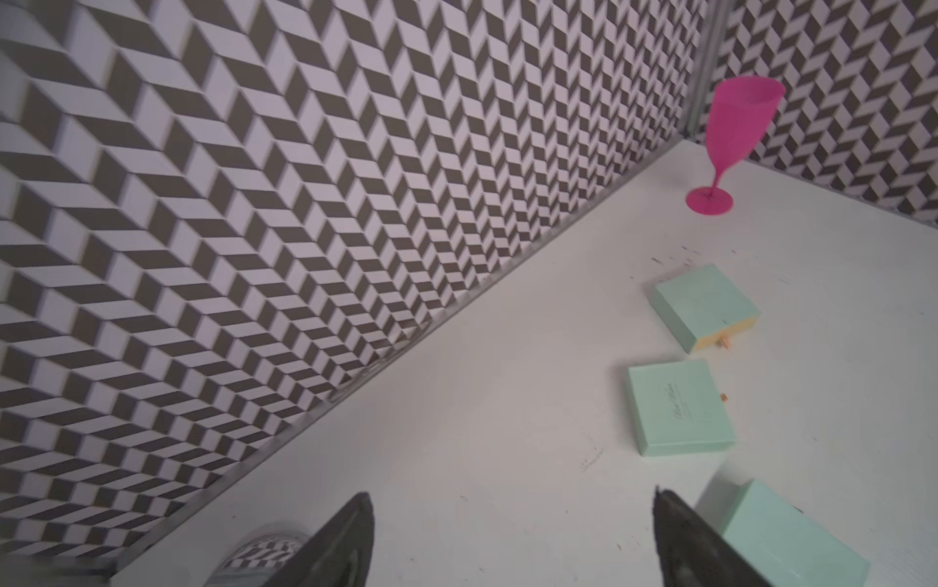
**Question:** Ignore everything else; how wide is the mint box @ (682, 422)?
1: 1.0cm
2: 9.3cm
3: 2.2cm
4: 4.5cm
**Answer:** 2

